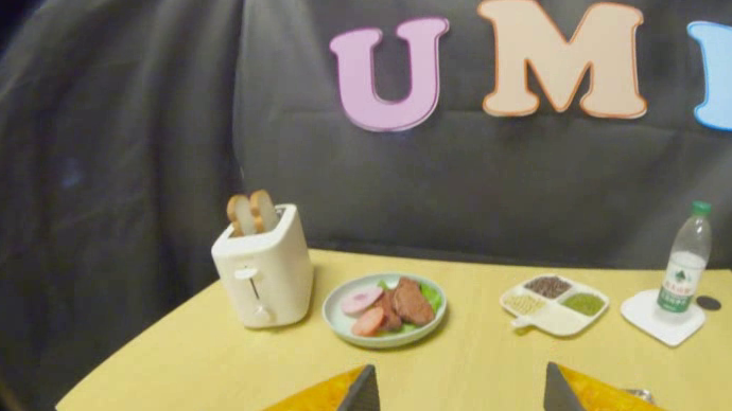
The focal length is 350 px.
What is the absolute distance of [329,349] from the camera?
1.595 feet

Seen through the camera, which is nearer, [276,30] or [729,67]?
[729,67]

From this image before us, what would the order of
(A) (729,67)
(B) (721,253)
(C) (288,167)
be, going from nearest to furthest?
(A) (729,67), (B) (721,253), (C) (288,167)

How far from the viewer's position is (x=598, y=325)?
409 millimetres

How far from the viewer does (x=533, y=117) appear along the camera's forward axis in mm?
634

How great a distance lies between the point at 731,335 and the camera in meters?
0.267

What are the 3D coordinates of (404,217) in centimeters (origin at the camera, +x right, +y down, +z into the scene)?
(9.4, 3.4, 85.5)

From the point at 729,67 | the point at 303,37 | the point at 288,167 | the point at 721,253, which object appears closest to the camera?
the point at 729,67

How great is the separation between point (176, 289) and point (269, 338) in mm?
679

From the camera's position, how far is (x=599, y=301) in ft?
1.469

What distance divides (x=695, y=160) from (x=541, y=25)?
0.467 meters

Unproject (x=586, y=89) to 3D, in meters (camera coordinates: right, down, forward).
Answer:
(0.418, -0.285, 0.562)

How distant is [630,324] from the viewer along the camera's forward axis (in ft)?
1.272

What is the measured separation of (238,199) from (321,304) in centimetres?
26.6

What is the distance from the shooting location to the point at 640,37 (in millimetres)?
463

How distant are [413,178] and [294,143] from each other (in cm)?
35.3

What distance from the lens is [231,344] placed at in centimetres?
51.7

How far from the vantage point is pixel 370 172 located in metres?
0.852

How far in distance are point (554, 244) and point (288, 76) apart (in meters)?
0.835

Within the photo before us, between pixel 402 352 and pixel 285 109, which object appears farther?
pixel 285 109

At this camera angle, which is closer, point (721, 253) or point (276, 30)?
point (721, 253)

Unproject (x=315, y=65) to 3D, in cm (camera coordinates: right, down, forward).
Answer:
(-15.2, -40.6, 82.2)

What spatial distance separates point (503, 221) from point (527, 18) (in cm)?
53.0
